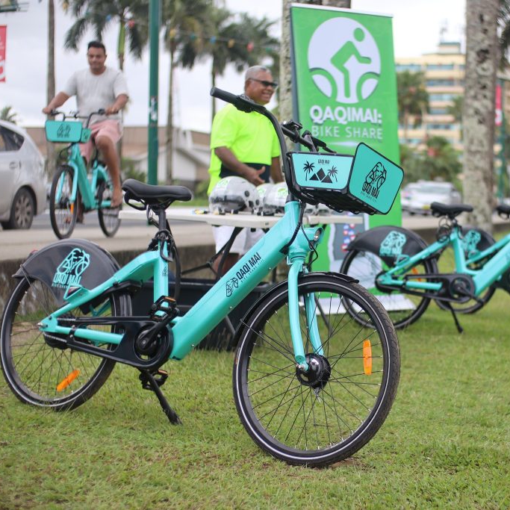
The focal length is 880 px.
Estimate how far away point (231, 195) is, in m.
5.727
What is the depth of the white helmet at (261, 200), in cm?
575.4
